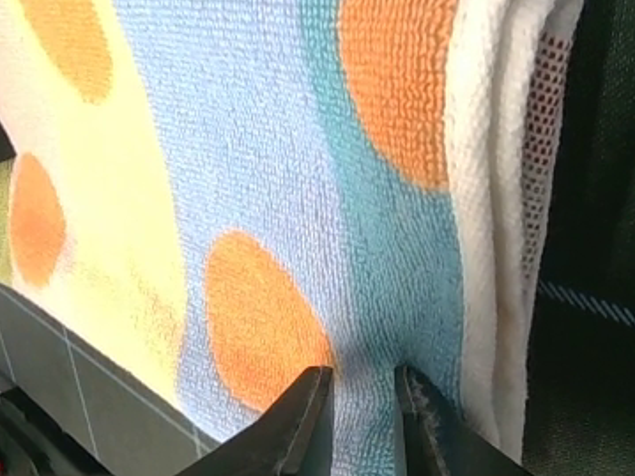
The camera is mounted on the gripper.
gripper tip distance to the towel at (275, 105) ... 2.4 inches.
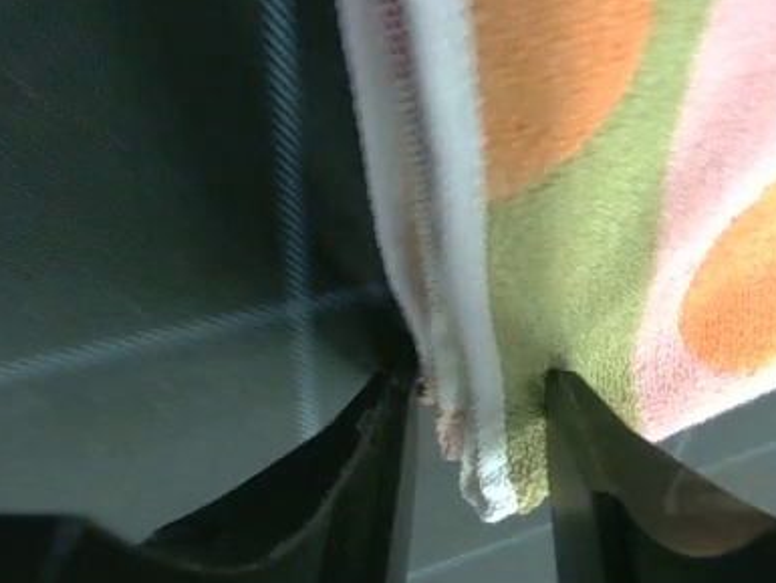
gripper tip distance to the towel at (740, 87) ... 2.7 inches.
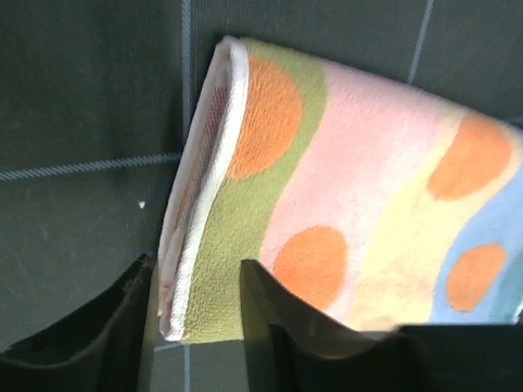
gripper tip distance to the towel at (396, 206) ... 4.2 inches.
